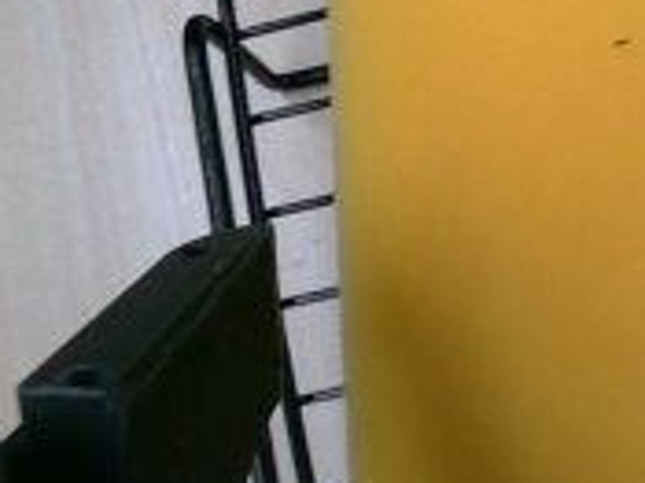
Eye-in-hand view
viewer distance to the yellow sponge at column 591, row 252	105 mm
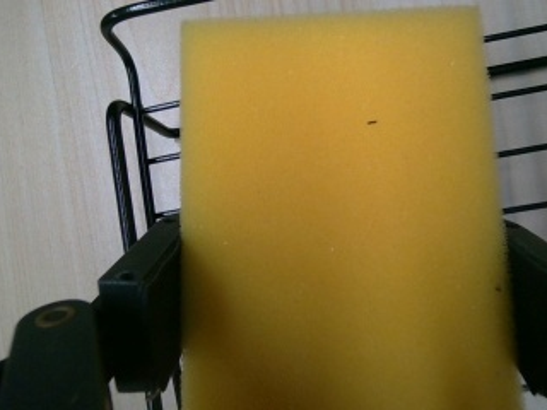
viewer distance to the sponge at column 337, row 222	67 mm
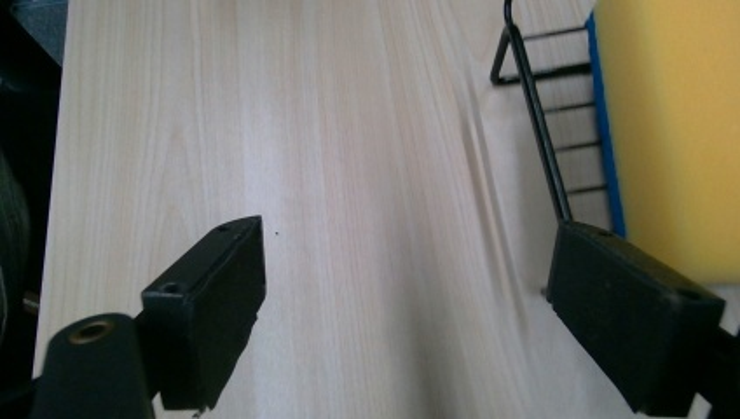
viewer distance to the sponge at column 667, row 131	114 mm
